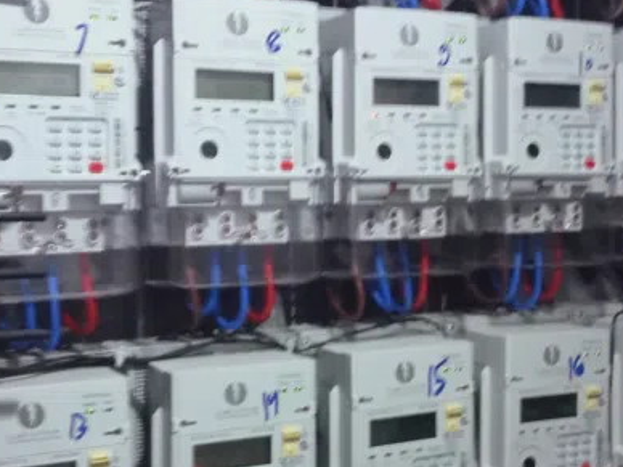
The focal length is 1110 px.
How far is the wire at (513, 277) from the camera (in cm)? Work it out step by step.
Edges: (521, 240), (509, 306)
Real size ≈ 6.6 cm
Size in the image = √((521 − 509)² + (306 − 240)²) = 67 px
Distance from the camera = focal length × real size ÷ size in the image = 1110 × 6.6 ÷ 67 = 109.3 cm
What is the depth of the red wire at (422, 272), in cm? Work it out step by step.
Edges: (427, 242), (419, 311)
Real size ≈ 5.9 cm
Size in the image = √((427 − 419)² + (311 − 242)²) = 69 px
Distance from the camera = focal length × real size ÷ size in the image = 1110 × 5.9 ÷ 69 = 94.9 cm
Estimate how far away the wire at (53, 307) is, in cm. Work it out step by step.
Edges: (55, 274), (55, 349)
Real size ≈ 5.6 cm
Size in the image = 349 − 274 = 75 px
Distance from the camera = focal length × real size ÷ size in the image = 1110 × 5.6 ÷ 75 = 82.9 cm
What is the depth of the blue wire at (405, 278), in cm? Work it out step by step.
Edges: (404, 243), (404, 313)
Real size ≈ 6.1 cm
Size in the image = 313 − 243 = 70 px
Distance from the camera = focal length × real size ÷ size in the image = 1110 × 6.1 ÷ 70 = 96.7 cm
